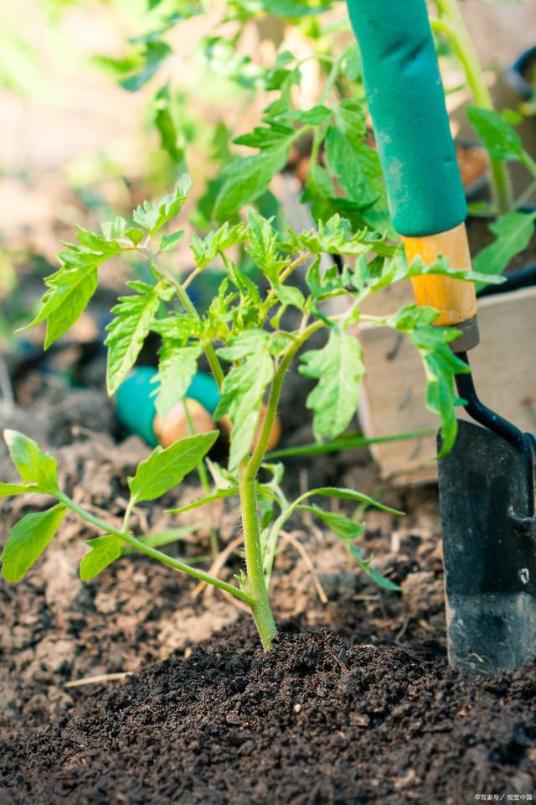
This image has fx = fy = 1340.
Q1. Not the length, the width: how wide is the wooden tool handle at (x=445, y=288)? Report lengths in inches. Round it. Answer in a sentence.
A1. The true width of the wooden tool handle at (x=445, y=288) is 1 inch.

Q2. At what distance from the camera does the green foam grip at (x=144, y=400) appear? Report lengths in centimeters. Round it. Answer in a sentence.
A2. Relative to the camera, the green foam grip at (x=144, y=400) sits at a depth of 81 centimeters.

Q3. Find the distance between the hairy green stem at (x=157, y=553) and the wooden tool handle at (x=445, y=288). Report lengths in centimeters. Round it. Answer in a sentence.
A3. The direct distance between the hairy green stem at (x=157, y=553) and the wooden tool handle at (x=445, y=288) works out to 15 centimeters.

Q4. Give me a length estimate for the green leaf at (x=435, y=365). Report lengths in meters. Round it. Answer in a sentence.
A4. The object referred to as the green leaf at (x=435, y=365) is roughly 0.05 meters long.

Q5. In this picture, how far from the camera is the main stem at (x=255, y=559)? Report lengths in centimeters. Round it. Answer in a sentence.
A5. In camera coordinates, the main stem at (x=255, y=559) has a depth of 53 centimeters.

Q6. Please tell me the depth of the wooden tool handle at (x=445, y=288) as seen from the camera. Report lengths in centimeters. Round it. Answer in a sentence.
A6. The wooden tool handle at (x=445, y=288) lies at roughly 51 centimeters from the camera.

